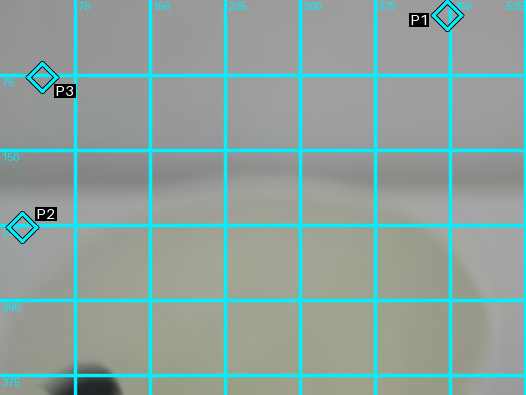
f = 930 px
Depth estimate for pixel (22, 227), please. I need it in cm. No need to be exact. 42 centimeters
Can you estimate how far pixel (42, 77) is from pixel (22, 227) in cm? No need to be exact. 8 centimeters
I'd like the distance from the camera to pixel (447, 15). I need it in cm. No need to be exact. 45 centimeters
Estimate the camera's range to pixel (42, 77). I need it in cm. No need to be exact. 47 centimeters
